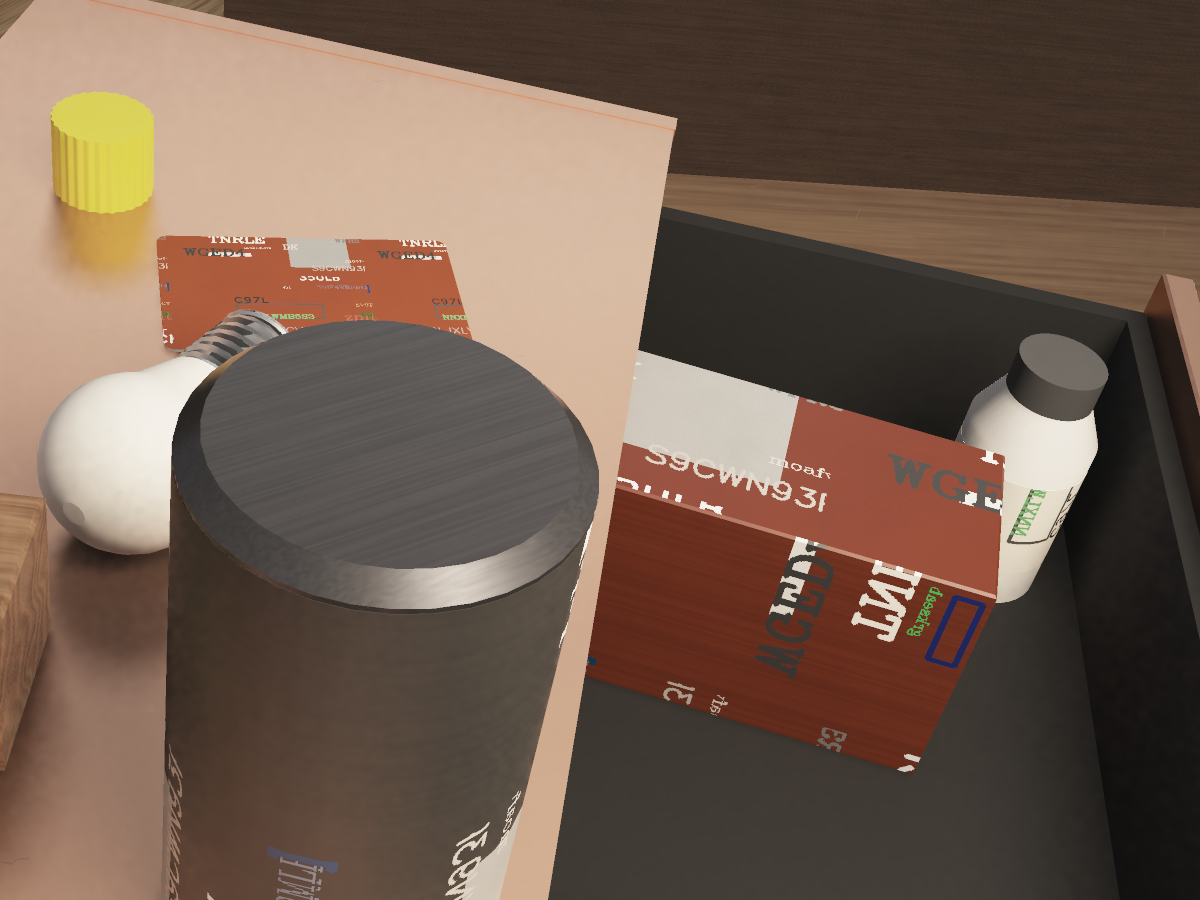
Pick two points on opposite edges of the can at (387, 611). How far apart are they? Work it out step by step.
Actual size ≈ 6.2 cm
Edge pixels: (168, 607), (568, 616)
Size in the image = √((568 - 168)² + (616 - 607)²) = 400 px
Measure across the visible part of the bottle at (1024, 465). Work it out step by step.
Actual size ≈ 4.3 cm
Edge pixels: (959, 433), (1076, 491)
Size in the image = √((1076 - 959)² + (491 - 433)²) = 131 px
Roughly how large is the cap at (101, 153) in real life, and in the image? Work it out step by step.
Actual size ≈ 3.7 cm
Edge pixels: (101, 92), (101, 212)
Size in the image = 212 - 92 = 120 px
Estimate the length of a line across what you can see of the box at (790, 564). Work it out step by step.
Actual size ≈ 10.3 cm
Edge pixels: (745, 723), (836, 407)
Size in the image = √((836 - 745)² + (723 - 407)²) = 329 px
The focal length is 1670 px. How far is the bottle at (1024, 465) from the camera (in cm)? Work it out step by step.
Depth = focal length × actual size / size in the image = 1670 × 4.3 / 131 = 54.8 cm
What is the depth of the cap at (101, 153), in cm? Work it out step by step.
Depth = focal length × actual size / size in the image = 1670 × 3.7 / 120 = 51.5 cm
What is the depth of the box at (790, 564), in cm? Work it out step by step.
Depth = focal length × actual size / size in the image = 1670 × 10.3 / 329 = 52.3 cm
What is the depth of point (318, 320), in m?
0.473
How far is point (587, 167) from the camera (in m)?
0.565
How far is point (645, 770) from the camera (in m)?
0.503
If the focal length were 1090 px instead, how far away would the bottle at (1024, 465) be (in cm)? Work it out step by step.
Depth = focal length × actual size / size in the image = 1090 × 4.3 / 131 = 35.8 cm
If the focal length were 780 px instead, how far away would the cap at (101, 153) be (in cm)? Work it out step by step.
Depth = focal length × actual size / size in the image = 780 × 3.7 / 120 = 24.1 cm
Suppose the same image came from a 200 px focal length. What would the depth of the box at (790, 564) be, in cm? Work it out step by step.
Depth = focal length × actual size / size in the image = 200 × 10.3 / 329 = 6.3 cm
